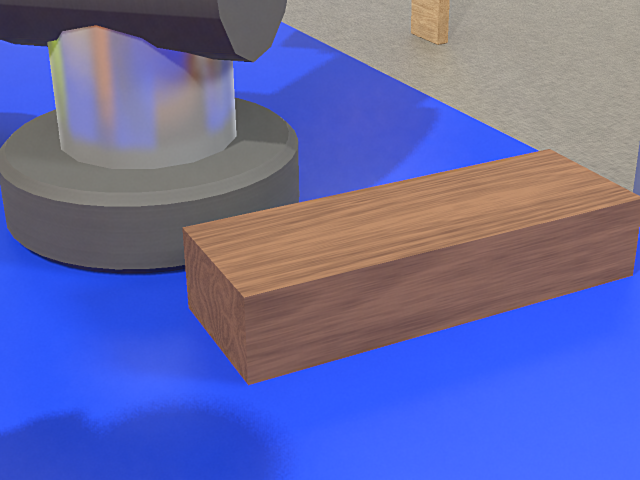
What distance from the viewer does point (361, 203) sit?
0.39m

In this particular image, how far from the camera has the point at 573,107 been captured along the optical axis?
113.28 inches

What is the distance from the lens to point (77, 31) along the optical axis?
0.40 meters

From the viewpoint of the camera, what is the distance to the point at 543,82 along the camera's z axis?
3.08 meters

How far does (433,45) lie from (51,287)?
3.13 meters

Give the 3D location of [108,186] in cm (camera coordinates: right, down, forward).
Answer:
(-8.2, -2.1, 40.4)

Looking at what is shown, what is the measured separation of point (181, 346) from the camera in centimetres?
36.6

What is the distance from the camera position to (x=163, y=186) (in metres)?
0.40

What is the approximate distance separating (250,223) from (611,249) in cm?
13.8

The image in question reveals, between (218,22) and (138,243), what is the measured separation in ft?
0.30

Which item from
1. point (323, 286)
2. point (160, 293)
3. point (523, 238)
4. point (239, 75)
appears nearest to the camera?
point (323, 286)

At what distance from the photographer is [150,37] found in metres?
0.39

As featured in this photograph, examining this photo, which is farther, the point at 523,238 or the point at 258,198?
the point at 258,198

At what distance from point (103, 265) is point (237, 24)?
10.7 centimetres

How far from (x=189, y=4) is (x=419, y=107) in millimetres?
238

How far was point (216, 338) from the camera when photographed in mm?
365

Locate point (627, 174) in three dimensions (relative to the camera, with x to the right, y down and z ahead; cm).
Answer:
(72.2, -15.4, 245.5)

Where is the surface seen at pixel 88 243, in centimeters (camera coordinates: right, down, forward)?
(-9.0, 0.1, 40.6)

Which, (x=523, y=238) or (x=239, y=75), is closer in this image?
(x=523, y=238)

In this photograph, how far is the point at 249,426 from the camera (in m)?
0.32

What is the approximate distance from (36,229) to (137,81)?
0.07m

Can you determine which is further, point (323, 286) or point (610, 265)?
point (610, 265)

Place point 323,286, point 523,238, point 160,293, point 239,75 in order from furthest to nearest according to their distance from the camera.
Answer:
point 239,75
point 160,293
point 523,238
point 323,286
